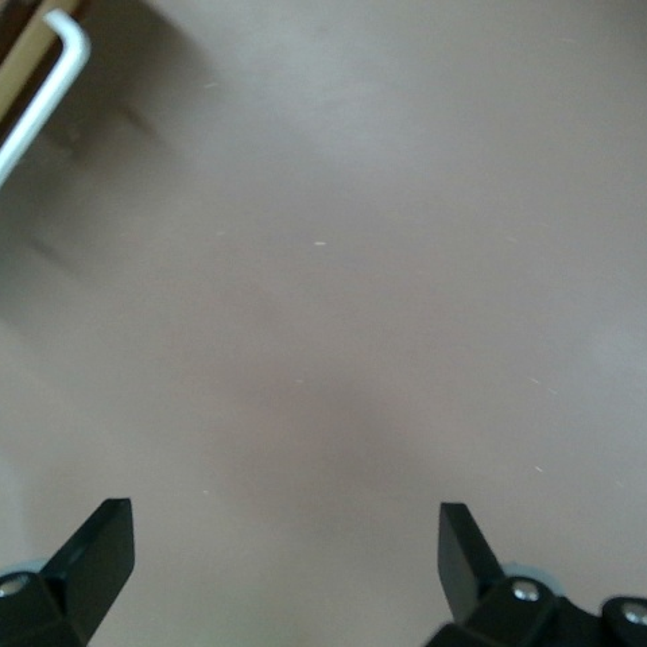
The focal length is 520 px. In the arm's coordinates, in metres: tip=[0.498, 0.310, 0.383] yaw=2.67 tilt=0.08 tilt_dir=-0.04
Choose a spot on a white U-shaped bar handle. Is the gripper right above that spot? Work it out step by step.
White U-shaped bar handle: pixel (74, 41)
Spot straight below the gripper: (337, 327)
Offset right in the image: about -0.183 m
Offset up in the image: about 0.232 m
Image right, in the arm's axes = (cos(yaw), sin(yaw)) = (cos(2.67), sin(2.67)) = (-0.891, 0.454)
Image up, in the arm's axes = (-sin(yaw), cos(yaw)) = (-0.454, -0.891)
Move = offset right * image right + offset up * image up = -0.183 * (-0.891, 0.454) + 0.232 * (-0.454, -0.891) = (0.058, -0.290) m
Goal = tip + move = (0.498, 0.310) + (0.058, -0.290) = (0.556, 0.020) m
Distance to move = sqrt(0.058^2 + (-0.290)^2) = 0.296 m
Lined up (within 0.02 m)? 0.296 >= 0.02, so no
